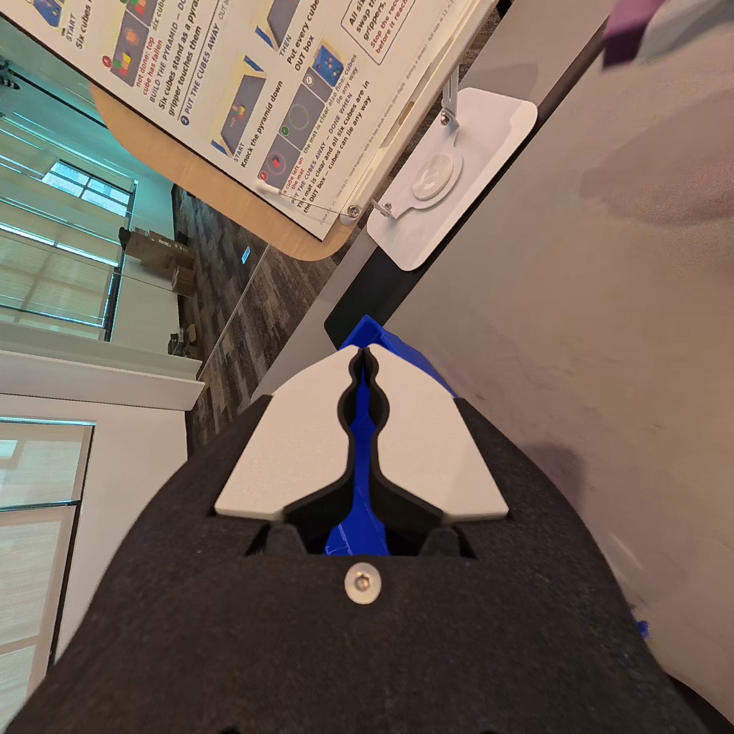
Taking depth into account, the spot at (333, 502) and the spot at (265, 252) are 2.97 m apart.
Out of the spot at (265, 252) and the spot at (144, 237), the one further from the camera is the spot at (144, 237).
Relative to the camera, the spot at (459, 493) sits at a depth of 0.07 m.
Comparing how far the spot at (97, 539) and the spot at (374, 257) are from the camera, the farther is the spot at (97, 539).
In camera coordinates, the spot at (333, 502) has a depth of 0.07 m.
